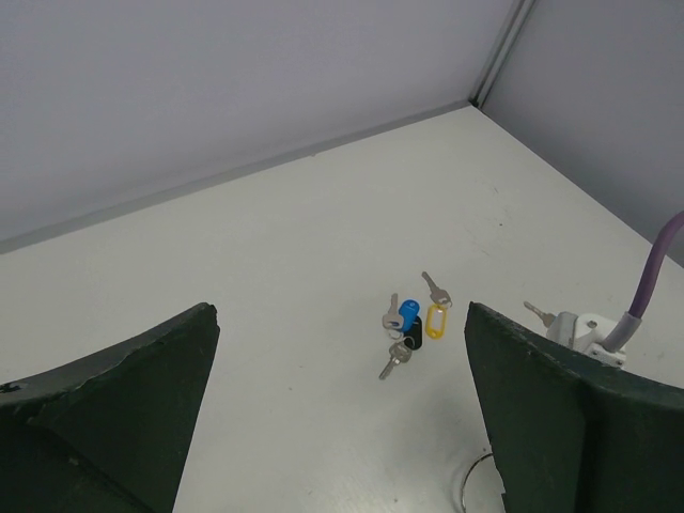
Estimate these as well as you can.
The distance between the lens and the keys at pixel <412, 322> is 50.7 cm.
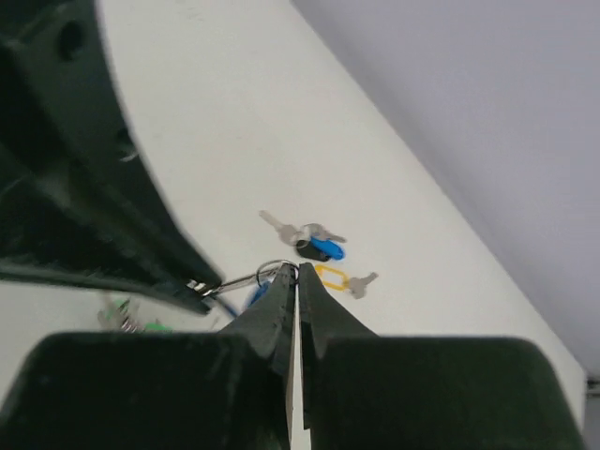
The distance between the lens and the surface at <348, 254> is 44.9 cm.
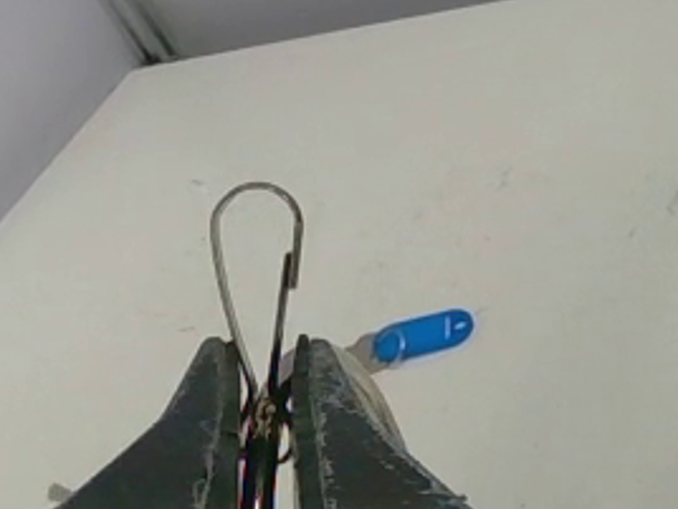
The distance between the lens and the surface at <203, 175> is 67.5 cm.
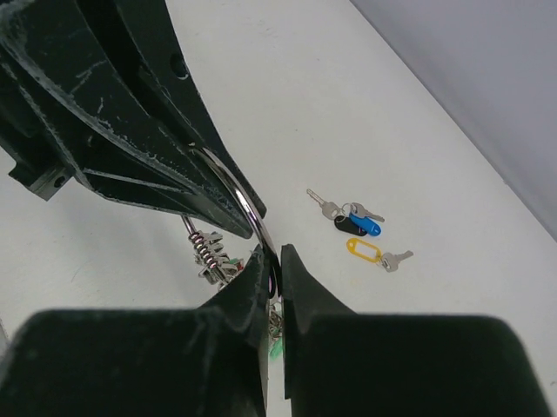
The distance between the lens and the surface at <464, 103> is 61.1 cm.
